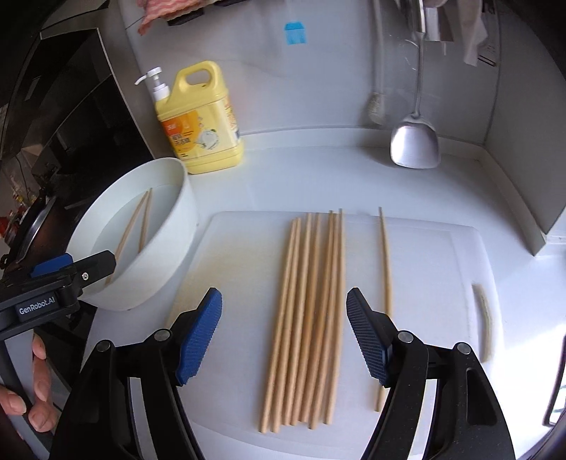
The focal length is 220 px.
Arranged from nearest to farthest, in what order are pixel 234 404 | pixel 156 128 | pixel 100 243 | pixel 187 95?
pixel 234 404, pixel 187 95, pixel 100 243, pixel 156 128

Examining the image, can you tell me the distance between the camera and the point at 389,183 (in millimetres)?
311

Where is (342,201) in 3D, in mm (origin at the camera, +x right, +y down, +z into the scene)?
(83, -57, 299)

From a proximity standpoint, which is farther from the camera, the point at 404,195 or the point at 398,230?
the point at 404,195

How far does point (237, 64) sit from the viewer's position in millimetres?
297

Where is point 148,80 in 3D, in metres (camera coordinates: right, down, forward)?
(-0.298, -0.354, 0.306)

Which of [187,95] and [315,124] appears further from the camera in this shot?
[315,124]

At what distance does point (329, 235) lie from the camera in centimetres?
24.6

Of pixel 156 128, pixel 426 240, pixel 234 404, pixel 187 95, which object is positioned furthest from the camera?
pixel 156 128

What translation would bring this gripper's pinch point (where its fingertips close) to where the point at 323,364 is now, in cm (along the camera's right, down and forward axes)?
(3.3, 7.0, 3.7)

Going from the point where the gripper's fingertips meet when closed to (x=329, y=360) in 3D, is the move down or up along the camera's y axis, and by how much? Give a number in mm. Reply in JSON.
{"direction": "down", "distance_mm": 69}

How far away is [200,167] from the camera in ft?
1.29

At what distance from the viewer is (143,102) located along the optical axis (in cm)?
32.5

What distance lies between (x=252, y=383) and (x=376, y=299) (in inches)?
5.66

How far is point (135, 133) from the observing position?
1.105 ft

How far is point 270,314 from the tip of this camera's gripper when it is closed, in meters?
0.09

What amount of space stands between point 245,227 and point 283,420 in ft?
0.76

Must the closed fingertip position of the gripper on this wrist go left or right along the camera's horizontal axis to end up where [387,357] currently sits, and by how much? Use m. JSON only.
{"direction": "right", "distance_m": 0.037}

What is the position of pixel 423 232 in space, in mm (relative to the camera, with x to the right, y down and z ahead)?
(175, -11, 233)

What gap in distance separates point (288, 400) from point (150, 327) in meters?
0.19

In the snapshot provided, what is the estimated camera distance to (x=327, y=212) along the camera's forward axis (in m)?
0.29

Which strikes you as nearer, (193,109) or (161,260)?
(161,260)

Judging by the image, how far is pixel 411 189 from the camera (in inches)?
11.68

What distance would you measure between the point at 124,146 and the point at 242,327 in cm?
46.9

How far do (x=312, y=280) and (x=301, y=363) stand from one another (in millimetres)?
84

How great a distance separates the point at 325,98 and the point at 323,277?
0.33m

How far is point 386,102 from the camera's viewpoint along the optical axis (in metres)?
0.30
